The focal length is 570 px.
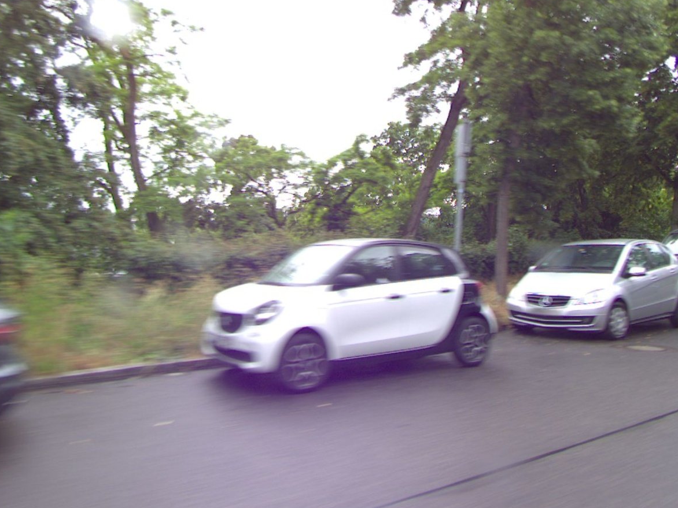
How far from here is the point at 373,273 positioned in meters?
6.37

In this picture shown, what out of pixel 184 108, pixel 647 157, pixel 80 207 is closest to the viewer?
pixel 80 207

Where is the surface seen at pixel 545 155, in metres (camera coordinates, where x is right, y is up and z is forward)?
(4.69, 2.18, 13.45)

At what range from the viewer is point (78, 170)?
1279 cm

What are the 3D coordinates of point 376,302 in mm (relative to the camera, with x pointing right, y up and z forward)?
(400, -511, 6394)

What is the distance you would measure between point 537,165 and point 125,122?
439 inches

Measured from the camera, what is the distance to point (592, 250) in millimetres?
12404

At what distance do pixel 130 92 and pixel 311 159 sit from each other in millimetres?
5760

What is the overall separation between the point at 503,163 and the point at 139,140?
13115 mm

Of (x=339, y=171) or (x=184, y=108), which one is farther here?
(x=184, y=108)

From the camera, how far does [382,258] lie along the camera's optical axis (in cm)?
665

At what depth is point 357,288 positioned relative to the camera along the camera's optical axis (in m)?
6.26

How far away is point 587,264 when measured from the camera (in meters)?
9.98

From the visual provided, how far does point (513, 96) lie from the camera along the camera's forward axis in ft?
42.1

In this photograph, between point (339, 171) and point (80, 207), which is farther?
point (339, 171)

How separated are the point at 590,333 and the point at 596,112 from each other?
428cm

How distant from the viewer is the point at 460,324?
23.8ft

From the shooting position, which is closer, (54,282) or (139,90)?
(54,282)

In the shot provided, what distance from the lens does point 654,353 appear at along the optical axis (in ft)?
25.4

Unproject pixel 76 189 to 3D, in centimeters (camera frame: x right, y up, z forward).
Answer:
(-598, 139, 1242)

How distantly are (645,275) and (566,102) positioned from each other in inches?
135

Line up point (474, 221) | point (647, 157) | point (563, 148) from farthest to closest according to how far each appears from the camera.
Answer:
point (474, 221) > point (647, 157) > point (563, 148)

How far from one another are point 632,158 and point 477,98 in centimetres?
741
